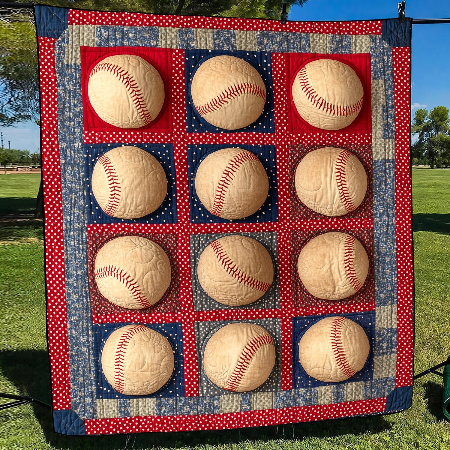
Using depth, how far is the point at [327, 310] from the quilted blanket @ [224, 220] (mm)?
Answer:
Approx. 584 mm.
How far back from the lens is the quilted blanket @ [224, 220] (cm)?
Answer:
Approx. 165.2 cm.
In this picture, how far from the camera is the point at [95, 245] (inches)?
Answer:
Approx. 64.5 in.
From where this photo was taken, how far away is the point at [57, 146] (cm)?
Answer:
Approx. 160.7 cm.
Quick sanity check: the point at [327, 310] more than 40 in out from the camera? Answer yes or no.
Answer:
Yes.
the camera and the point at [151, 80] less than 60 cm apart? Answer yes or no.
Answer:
No.
